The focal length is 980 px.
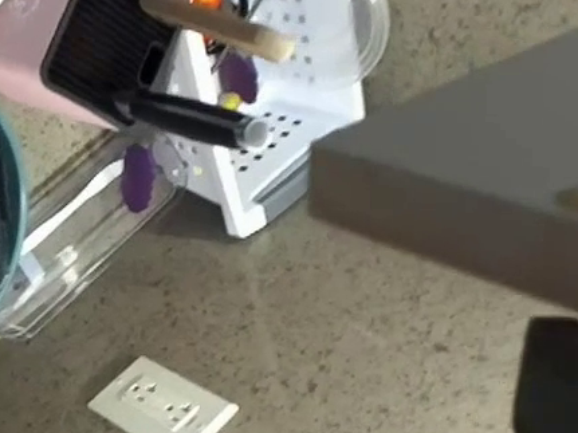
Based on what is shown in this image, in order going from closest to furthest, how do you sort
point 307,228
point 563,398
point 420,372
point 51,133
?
point 563,398 < point 420,372 < point 51,133 < point 307,228

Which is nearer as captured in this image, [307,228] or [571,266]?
[571,266]

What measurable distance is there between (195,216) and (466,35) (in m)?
0.305

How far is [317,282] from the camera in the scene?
0.906 m

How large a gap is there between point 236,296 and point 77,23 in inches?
14.46

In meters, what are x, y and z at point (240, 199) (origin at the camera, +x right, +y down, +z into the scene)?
(-0.048, -0.017, 0.958)

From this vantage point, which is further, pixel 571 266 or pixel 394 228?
pixel 394 228

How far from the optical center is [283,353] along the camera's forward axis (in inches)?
33.14

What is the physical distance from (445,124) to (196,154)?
726 millimetres

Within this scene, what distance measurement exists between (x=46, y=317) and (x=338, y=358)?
0.280 metres

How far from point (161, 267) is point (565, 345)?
80.5cm

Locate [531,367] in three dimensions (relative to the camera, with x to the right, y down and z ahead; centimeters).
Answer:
(3.8, 2.5, 16.9)

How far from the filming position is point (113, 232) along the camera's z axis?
37.92 inches

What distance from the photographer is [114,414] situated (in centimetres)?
80.4

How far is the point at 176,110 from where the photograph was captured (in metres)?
0.595

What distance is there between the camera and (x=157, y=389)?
82.1cm

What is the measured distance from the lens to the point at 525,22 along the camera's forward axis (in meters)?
0.943

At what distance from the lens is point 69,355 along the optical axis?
2.838 ft

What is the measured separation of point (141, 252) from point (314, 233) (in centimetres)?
16.8

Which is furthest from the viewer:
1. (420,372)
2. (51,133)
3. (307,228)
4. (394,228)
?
(307,228)

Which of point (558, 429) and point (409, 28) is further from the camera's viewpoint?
point (409, 28)

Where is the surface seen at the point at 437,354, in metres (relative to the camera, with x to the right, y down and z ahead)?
(0.114, 0.111, 0.821)

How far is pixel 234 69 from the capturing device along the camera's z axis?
1010mm
